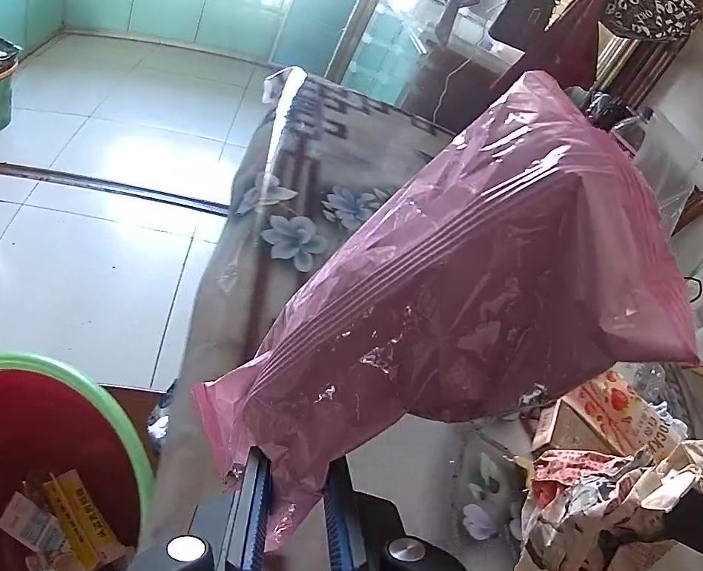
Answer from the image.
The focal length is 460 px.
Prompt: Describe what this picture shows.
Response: A gripper's two dark jaws are at a pink plastic bag above a cluttered, flower-patterned surface, with a green-rimmed red bin to the left and a pale tiled floor behind.

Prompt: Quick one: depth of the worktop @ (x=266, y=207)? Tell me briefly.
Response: The depth of the worktop @ (x=266, y=207) is 404mm.

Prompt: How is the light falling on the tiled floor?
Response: Bright light reflects off the floor tiles, leaving a washed-out glare.

